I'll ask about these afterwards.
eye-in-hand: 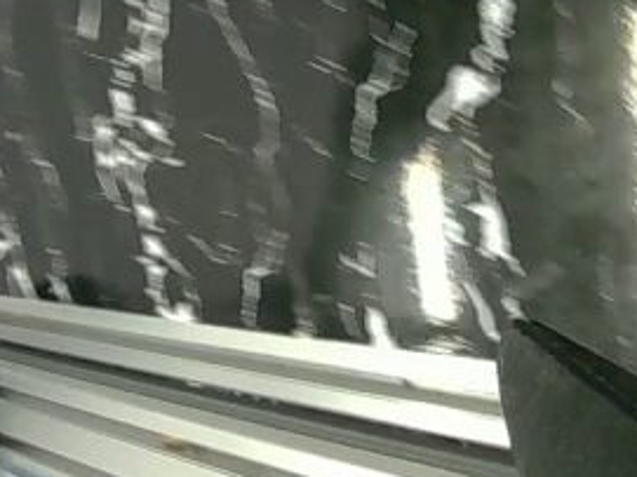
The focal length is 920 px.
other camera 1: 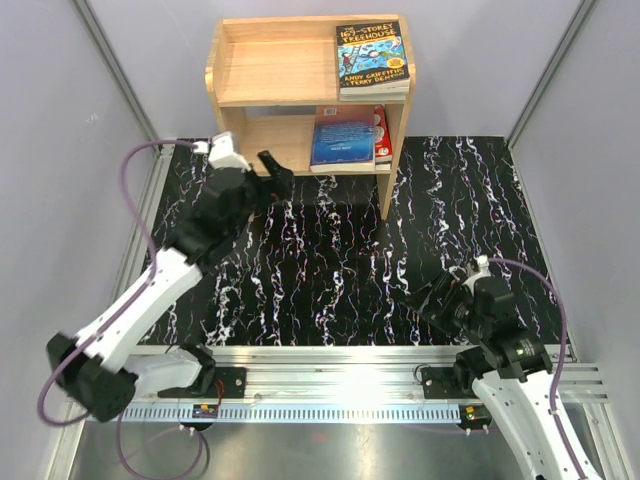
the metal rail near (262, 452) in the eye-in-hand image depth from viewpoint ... 35 cm.
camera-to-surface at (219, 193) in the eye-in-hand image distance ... 33 cm.
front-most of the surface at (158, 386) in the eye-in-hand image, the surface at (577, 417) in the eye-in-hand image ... The surface at (577, 417) in the eye-in-hand image.
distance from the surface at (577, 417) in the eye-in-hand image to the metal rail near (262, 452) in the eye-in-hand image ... 25 cm.
